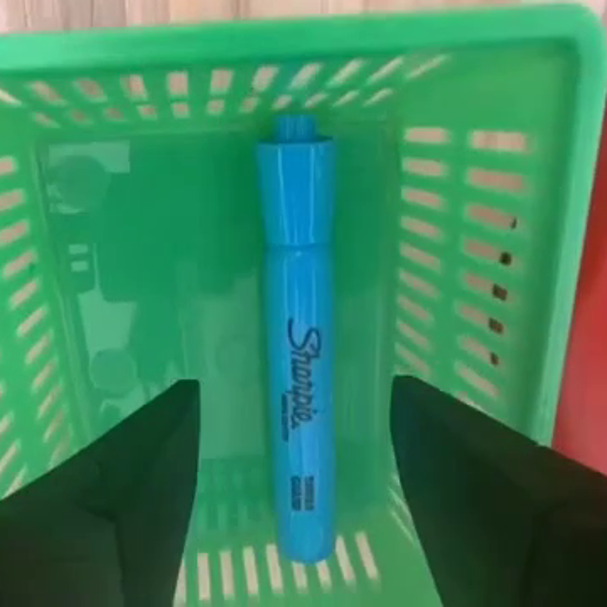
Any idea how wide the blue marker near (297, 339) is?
16mm.
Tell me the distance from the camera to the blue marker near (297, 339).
131mm.
